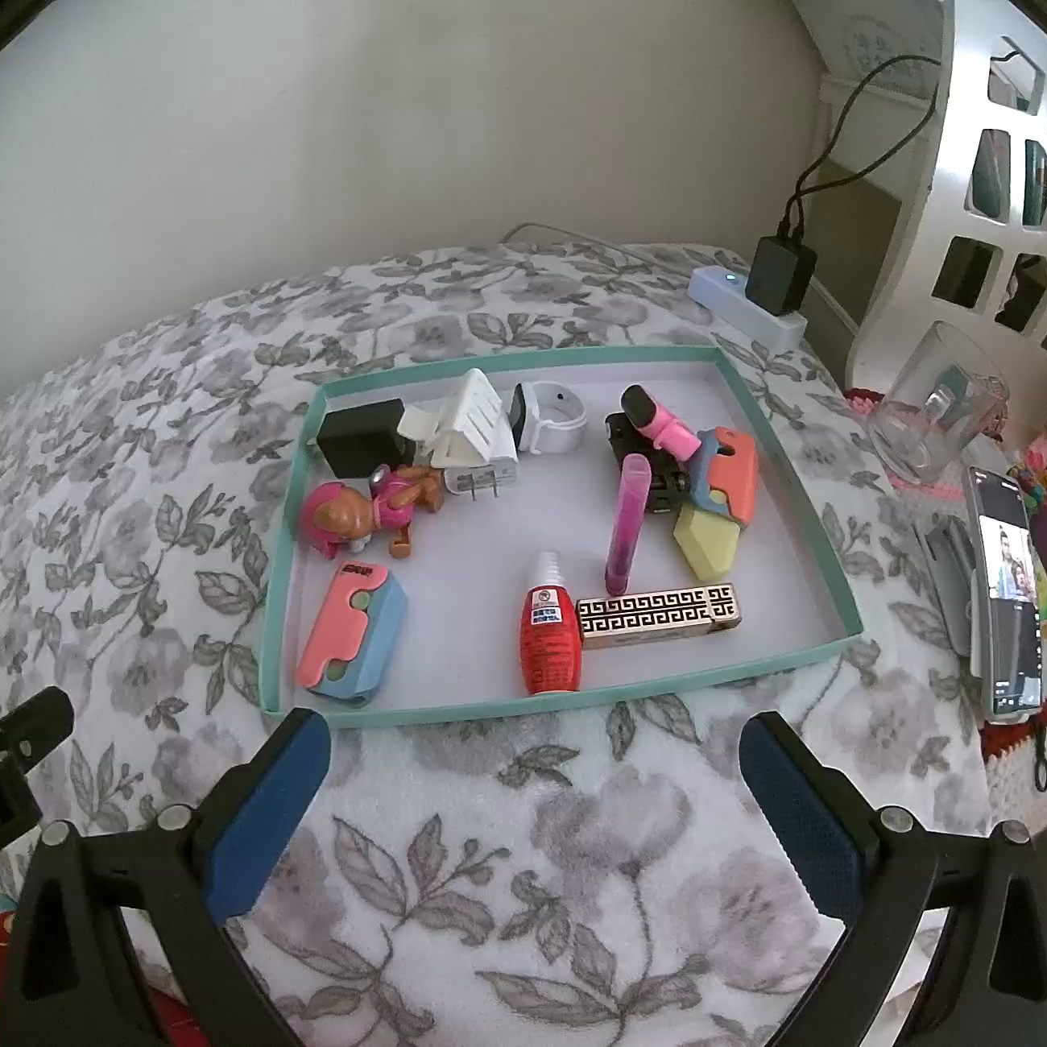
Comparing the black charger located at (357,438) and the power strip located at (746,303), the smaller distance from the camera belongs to the black charger.
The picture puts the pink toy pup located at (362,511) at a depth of 9.8in.
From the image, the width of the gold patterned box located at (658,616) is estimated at 0.9in.
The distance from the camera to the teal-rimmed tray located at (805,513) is 9.9in.
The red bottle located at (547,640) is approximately 1.1in in width.
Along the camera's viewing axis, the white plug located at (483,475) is 10.8in out.
